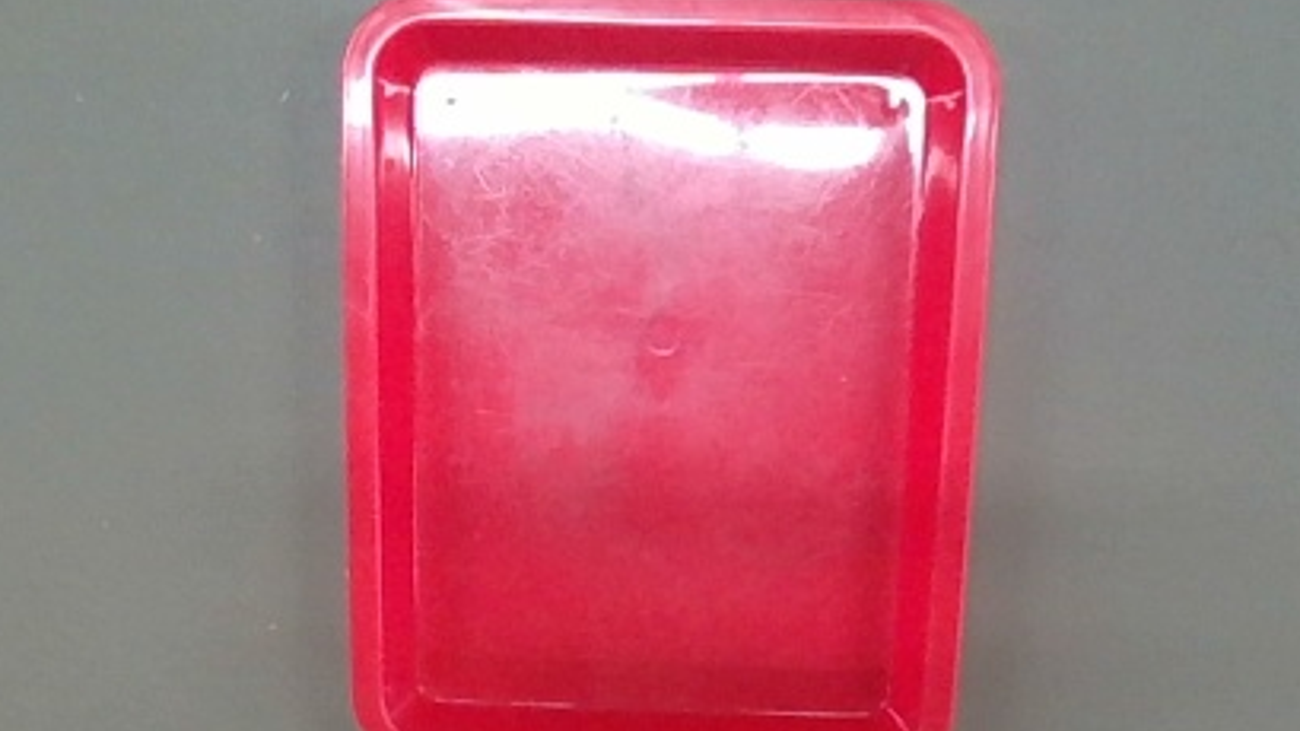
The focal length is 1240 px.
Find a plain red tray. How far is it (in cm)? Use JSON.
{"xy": [672, 389], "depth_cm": 54.0}
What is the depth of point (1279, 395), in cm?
53.3
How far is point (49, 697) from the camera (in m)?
0.578
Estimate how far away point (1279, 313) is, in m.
0.527
